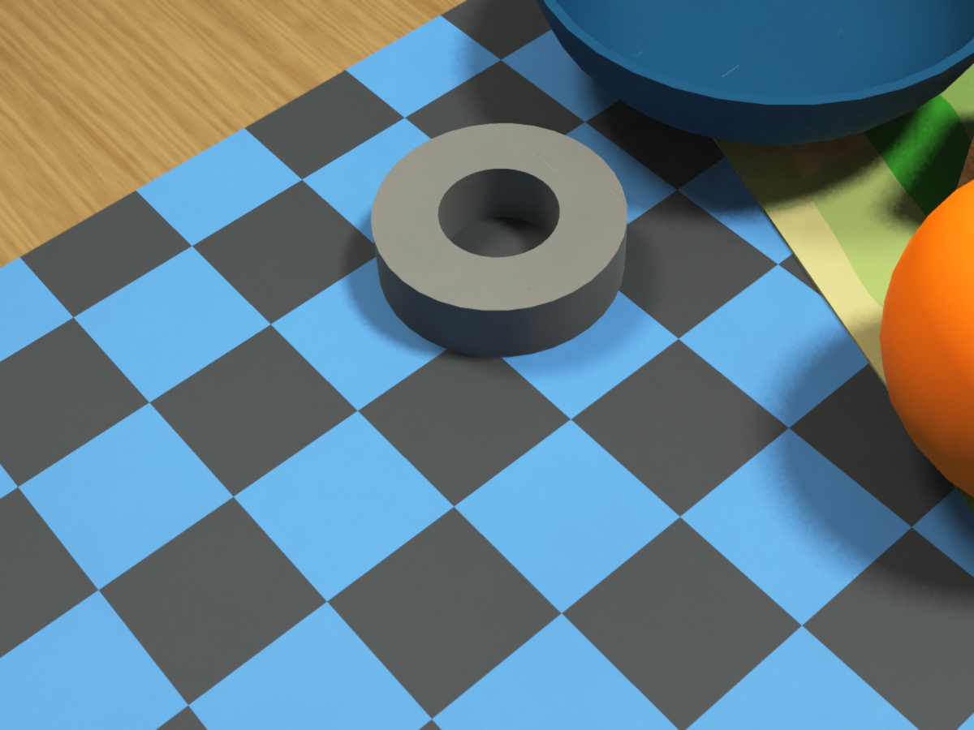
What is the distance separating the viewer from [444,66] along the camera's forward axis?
0.432 metres

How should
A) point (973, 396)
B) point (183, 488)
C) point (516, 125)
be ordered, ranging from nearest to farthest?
point (973, 396) < point (183, 488) < point (516, 125)

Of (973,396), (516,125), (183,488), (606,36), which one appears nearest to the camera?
(973,396)

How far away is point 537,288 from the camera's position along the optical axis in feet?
1.152

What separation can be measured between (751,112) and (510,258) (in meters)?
0.072

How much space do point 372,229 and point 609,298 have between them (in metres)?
0.065

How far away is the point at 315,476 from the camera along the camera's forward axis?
342 mm

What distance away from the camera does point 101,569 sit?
0.329 meters

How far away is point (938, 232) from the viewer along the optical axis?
0.300 meters

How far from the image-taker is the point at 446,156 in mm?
381

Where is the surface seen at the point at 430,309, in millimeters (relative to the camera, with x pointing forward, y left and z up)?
(355, 14, 14)

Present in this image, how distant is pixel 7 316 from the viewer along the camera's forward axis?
377 millimetres

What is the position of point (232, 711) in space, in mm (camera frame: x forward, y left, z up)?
(306, 56, -76)

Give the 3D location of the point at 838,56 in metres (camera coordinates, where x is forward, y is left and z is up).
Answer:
(0.420, -0.105, 0.093)

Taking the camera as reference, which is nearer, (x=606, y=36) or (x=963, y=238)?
(x=963, y=238)

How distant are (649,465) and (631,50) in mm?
146

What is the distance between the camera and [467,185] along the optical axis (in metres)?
0.379

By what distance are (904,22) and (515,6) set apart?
4.72 inches

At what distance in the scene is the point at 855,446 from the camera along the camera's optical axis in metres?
0.342

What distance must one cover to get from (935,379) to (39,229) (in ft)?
4.951

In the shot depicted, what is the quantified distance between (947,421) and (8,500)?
219mm

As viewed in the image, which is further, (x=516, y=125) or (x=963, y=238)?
(x=516, y=125)

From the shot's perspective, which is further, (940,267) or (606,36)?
(606,36)
